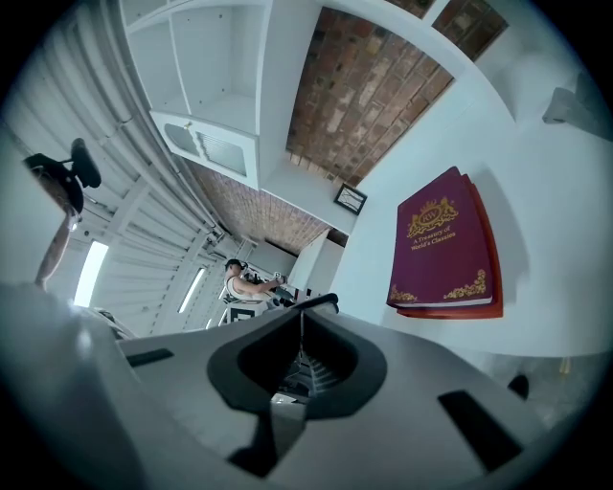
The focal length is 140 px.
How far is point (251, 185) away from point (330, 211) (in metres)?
0.414

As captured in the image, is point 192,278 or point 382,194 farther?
point 192,278

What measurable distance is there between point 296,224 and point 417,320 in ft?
4.695

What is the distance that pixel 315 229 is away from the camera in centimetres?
146.5

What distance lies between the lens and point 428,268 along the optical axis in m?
0.164

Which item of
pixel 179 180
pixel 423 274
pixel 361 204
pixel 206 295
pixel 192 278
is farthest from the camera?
pixel 206 295

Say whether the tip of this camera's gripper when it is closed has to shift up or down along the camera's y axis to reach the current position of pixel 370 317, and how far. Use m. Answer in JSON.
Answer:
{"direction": "down", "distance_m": 0.136}

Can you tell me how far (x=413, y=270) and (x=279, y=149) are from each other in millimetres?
717

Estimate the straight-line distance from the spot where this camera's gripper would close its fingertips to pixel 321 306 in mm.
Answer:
116

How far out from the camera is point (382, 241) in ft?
1.419

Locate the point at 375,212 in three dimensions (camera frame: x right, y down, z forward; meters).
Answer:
(0.283, -0.123, 0.556)

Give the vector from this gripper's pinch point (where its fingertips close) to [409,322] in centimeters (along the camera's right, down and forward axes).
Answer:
(19.8, 9.7, 11.1)

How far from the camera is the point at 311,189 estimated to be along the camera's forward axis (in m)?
0.734

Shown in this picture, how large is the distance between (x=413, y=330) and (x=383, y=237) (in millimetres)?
296

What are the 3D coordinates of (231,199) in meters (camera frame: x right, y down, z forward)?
(-0.961, -0.552, 1.683)

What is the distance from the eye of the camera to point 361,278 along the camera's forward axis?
0.460 meters

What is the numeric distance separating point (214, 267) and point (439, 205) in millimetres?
4877

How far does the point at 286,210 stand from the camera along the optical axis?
1.349 metres

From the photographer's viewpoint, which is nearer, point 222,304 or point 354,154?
point 354,154

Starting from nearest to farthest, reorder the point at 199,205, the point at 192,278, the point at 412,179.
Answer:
the point at 412,179 → the point at 199,205 → the point at 192,278

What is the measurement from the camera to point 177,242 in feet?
7.432

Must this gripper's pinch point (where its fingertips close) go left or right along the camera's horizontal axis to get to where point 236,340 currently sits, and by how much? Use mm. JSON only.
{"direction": "left", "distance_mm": 29}

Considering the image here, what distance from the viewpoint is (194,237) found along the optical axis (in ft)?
8.996

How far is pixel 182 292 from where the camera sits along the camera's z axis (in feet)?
8.837

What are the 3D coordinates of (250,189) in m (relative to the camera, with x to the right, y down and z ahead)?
(-0.529, -0.505, 1.263)

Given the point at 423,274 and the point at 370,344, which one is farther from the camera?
the point at 423,274

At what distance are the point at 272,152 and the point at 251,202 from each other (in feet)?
3.497
